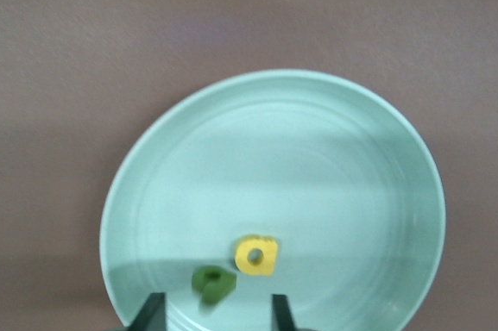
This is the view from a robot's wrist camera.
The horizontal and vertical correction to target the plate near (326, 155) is 6 centimeters right and 8 centimeters up.
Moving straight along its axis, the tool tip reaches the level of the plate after 4 centimeters.
